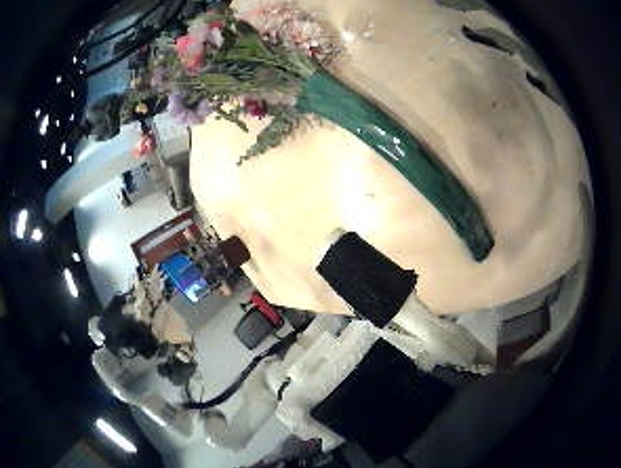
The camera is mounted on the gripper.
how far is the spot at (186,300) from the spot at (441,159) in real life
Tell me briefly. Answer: Roughly 346.8 cm in a straight line.
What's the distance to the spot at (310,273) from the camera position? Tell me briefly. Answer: 38.7 cm, roughly.
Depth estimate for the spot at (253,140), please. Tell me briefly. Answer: 26.7 cm or so.
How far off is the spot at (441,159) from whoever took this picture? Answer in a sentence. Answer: It's roughly 12.7 cm from the lens.
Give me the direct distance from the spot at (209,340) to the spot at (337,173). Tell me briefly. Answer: Straight line: 320.0 cm.
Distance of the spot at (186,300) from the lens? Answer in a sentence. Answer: It's roughly 227.1 cm from the lens.
